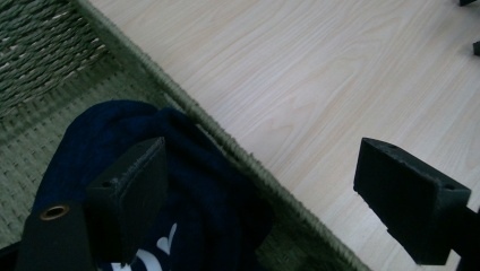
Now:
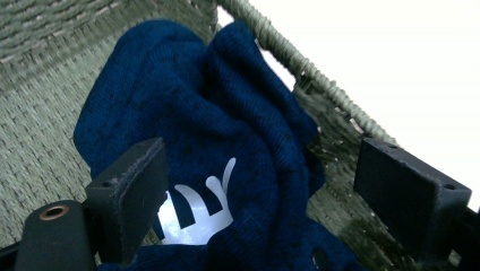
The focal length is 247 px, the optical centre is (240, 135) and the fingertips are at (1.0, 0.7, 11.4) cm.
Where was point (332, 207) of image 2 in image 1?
[288, 246]
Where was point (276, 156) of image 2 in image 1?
[207, 223]
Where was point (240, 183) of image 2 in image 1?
[177, 250]
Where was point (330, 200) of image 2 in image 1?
[285, 239]
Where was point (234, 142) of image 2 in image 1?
[177, 209]
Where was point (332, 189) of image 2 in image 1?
[287, 228]
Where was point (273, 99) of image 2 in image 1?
[206, 170]
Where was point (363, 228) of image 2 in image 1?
[318, 265]
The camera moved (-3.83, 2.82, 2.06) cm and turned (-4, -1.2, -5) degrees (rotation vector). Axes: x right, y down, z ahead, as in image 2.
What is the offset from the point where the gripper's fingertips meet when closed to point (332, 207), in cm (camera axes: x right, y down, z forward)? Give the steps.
Match in image 1: (288, 246)
Lens distortion: small
Without the rotation = (288, 246) rotated by (4, 1.2, 5) degrees = (283, 230)
Parallax in x = 283 - 332 = -49 px
Pixels from centre = 283 - 240 = 43 px
Depth = (focal length * move right - pixels from centre * move ahead) / parallax = (247 * (-3.83) - 43 * 2.06) / (-49) = (-946.01 - 88.58) / (-49) = -1034.59 / (-49) = 21.1 cm
Right of the camera = (x - centre x) * depth / focal length = (332 - 240) * 21.1 / 247 = 7.9 cm
Down from the camera = (y - centre y) * depth / focal length = (207 - 135) * 21.1 / 247 = 6.2 cm
From the fingertips = (right, down, depth) - fingertips = (7.9, 6.2, 21.1) - (1.0, 0.7, 11.4) = (6.9, 5.5, 9.7) cm
Between the fingers? no
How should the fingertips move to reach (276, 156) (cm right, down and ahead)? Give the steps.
Match in image 1: (207, 223)
Lens distortion: small
Without the rotation = (207, 223) rotated by (4, 1.2, 5) degrees = (206, 201)
Parallax in x = 206 - 276 = -70 px
Pixels from centre = 206 - 240 = -34 px
Depth = (focal length * move right - pixels from centre * move ahead) / parallax = (247 * (-3.83) - (-34) * 2.06) / (-70) = (-946.01 - (-70.04)) / (-70) = -875.97 / (-70) = 12.5 cm
Right of the camera = (x - centre x) * depth / focal length = (276 - 240) * 12.5 / 247 = 1.8 cm
Down from the camera = (y - centre y) * depth / focal length = (156 - 135) * 12.5 / 247 = 1.1 cm
From the fingertips = (right, down, depth) - fingertips = (1.8, 1.1, 12.5) - (1.0, 0.7, 11.4) = (0.8, 0.4, 1.1) cm
Between the fingers? maybe
